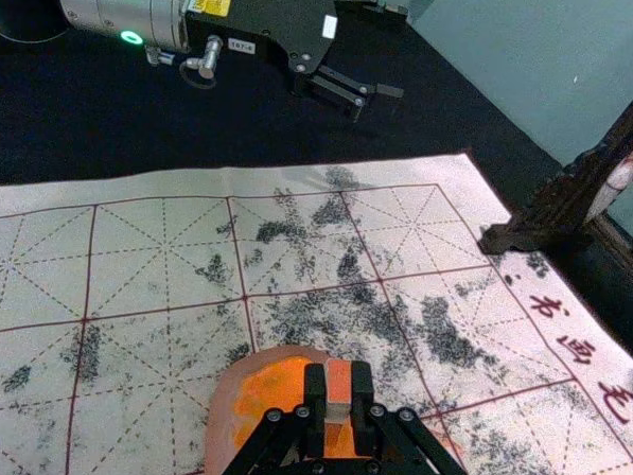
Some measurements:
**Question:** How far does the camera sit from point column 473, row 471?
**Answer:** 8.7 inches

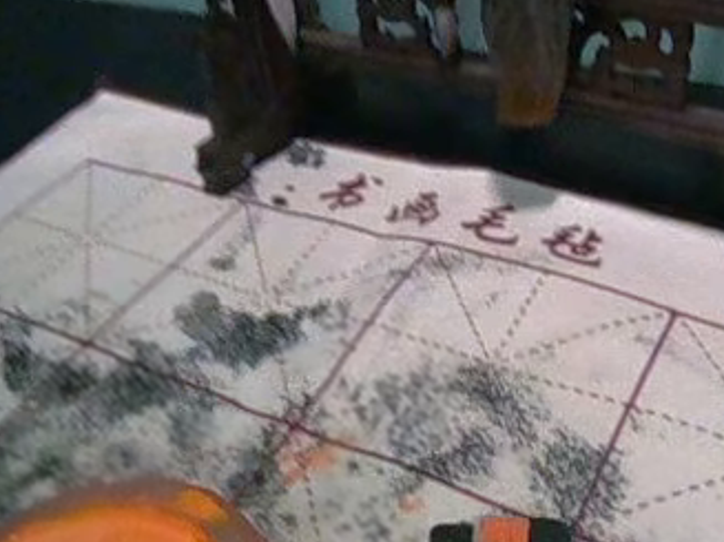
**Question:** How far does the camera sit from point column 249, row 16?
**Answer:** 15.2 inches

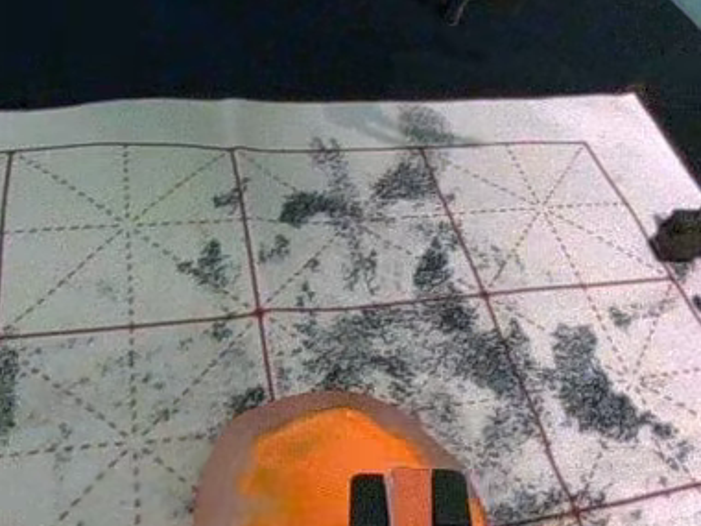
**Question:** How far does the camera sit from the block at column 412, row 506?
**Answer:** 6.1 inches

